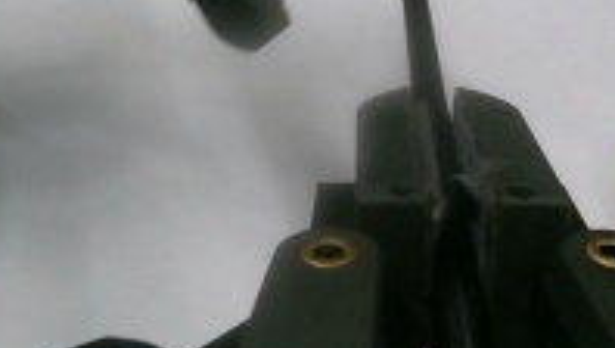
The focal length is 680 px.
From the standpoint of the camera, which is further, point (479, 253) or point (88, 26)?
point (88, 26)

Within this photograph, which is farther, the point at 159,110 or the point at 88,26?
the point at 88,26

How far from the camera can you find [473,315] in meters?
0.078

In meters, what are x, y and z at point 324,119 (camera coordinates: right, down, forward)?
(0.011, -0.032, 0.399)

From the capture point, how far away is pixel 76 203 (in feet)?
1.173

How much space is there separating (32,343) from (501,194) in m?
0.267

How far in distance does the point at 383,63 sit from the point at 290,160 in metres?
0.111

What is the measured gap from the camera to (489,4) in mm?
497

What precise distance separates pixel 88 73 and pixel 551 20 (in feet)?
1.066

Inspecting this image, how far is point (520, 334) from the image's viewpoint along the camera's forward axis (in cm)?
7.8

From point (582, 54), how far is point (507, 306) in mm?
411

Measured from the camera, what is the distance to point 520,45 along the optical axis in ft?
1.487

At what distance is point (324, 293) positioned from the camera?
6.7 centimetres

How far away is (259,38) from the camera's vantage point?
0.175m

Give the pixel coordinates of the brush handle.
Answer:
(423, 57)

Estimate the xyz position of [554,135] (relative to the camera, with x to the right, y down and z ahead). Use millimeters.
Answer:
(143, -22, 380)

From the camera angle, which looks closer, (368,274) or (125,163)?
(368,274)

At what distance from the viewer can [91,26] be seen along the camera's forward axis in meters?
0.492
